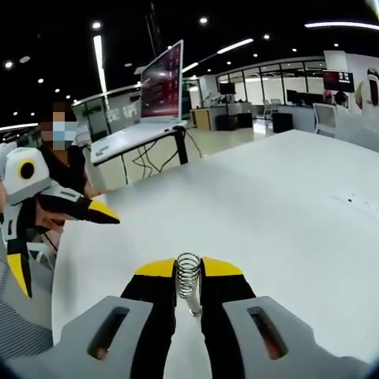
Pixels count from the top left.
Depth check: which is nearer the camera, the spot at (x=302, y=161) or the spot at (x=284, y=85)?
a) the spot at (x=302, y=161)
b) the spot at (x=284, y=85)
a)

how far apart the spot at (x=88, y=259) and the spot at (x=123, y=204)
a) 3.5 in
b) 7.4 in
b)

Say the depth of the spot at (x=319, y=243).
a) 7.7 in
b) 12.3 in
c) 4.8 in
a)

